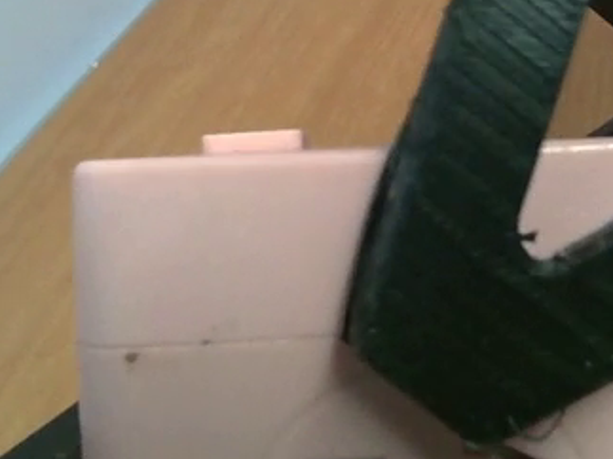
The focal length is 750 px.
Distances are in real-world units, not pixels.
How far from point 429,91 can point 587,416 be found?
0.104 ft

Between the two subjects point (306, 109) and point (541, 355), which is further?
point (306, 109)

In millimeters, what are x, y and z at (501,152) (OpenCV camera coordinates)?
(14, -6, 52)

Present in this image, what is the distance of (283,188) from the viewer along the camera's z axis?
6.4cm

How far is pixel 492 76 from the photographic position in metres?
0.051

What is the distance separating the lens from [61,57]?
716mm

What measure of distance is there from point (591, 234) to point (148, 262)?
37 millimetres

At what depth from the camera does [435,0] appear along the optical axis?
59.5 centimetres

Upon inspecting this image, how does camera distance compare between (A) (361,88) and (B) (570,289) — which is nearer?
(B) (570,289)

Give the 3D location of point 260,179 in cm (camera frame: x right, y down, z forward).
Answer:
(-0.4, -0.4, 6.4)

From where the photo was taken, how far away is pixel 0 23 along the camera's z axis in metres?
0.658

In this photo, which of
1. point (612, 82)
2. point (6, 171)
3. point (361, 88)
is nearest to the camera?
point (612, 82)

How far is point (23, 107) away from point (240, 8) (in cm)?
21.0

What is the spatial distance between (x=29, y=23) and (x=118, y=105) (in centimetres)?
11.5

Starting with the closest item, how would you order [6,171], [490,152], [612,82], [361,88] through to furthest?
[490,152] → [612,82] → [361,88] → [6,171]

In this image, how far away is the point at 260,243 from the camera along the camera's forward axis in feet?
0.211

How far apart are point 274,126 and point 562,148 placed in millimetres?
505

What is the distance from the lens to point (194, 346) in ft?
0.217

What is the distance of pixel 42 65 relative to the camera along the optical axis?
0.699 meters

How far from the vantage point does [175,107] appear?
625 millimetres

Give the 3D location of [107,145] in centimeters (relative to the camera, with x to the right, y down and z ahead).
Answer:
(-15.8, -6.9, 62.2)

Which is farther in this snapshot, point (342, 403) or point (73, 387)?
point (73, 387)
